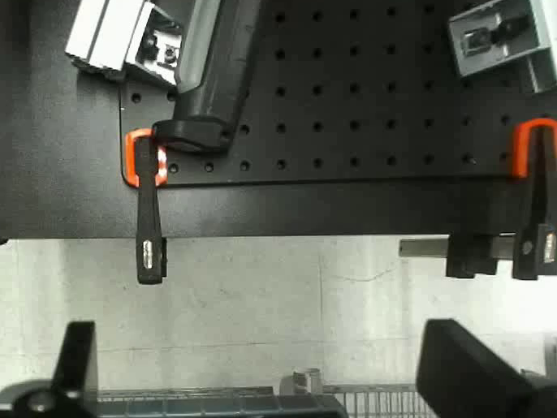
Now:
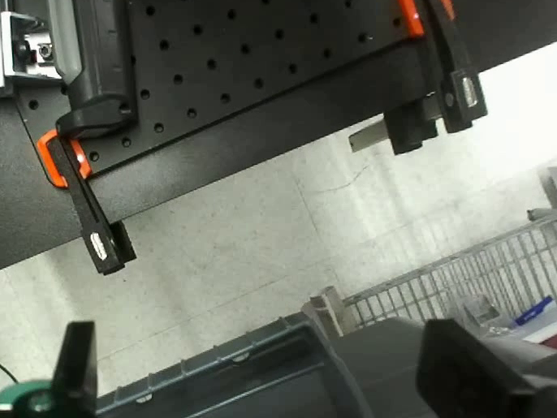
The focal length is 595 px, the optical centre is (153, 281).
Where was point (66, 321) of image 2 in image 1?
[55, 304]
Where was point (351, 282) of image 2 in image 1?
[334, 372]
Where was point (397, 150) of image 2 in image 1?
[449, 273]
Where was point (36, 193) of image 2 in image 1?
[104, 181]
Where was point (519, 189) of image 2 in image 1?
[521, 346]
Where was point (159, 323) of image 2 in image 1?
[142, 340]
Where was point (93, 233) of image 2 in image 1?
[147, 240]
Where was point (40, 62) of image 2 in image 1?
[159, 62]
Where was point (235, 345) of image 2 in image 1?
[258, 402]
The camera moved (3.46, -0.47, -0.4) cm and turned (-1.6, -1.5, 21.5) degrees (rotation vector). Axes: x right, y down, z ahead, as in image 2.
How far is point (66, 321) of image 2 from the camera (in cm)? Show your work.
Same point in image 1: (55, 304)
Lens distortion: small
Corrected for the turn = (55, 304) rotated by (1.6, 1.5, -21.5) degrees = (83, 319)
Parallax in x = 83 - 66 = 17 px
Pixels from centre = 83 - 153 = -70 px
Depth = (focal length * move right - pixels from centre * move ahead) / parallax = (595 * 3.46 - (-70) * (-0.4)) / 17 = (2058.7 - 28) / 17 = 2030.7 / 17 = 119.5 cm
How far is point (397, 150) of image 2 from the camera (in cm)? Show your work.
Same point in image 1: (449, 273)
Lens distortion: small
Corrected for the turn = (449, 273) rotated by (1.6, 1.5, -21.5) degrees = (442, 144)
Parallax in x = 442 - 397 = 45 px
Pixels from centre = 442 - 153 = 289 px
Depth = (focal length * move right - pixels from centre * move ahead) / parallax = (595 * 3.46 - 289 * (-0.4)) / 45 = (2058.7 - (-115.6)) / 45 = 2174.3 / 45 = 48.3 cm
